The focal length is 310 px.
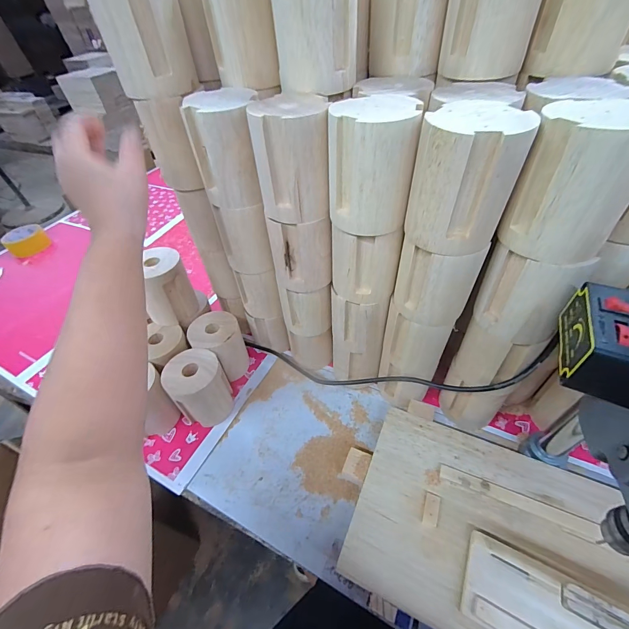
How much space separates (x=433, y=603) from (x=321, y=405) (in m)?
0.26

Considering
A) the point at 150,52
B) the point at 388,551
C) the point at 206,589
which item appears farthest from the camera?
the point at 206,589

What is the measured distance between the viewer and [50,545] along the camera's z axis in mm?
174

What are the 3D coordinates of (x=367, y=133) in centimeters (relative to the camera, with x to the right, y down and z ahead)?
(4.1, -14.0, 24.2)

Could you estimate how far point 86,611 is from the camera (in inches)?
6.05

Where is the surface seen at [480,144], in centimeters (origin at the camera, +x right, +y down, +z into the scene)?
(11.7, -11.9, 22.1)

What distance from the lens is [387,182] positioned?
0.27m

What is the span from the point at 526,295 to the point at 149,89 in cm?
42.8

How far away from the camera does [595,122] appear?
0.20 metres

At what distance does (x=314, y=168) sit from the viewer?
0.30m

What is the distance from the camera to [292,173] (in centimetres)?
29.6

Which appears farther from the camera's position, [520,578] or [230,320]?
[230,320]

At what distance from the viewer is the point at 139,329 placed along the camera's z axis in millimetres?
262

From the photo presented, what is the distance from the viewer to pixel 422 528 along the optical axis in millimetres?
359

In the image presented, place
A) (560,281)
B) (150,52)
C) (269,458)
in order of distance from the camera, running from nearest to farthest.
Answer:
(560,281), (150,52), (269,458)

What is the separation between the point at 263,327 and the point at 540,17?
1.579 feet

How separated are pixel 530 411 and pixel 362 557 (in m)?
0.33

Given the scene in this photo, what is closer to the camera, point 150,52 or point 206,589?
point 150,52

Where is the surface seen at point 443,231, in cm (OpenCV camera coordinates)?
(11.0, -7.1, 26.6)

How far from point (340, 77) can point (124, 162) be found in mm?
220

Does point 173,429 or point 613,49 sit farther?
point 173,429

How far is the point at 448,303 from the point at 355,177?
16.0cm

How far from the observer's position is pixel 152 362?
451mm
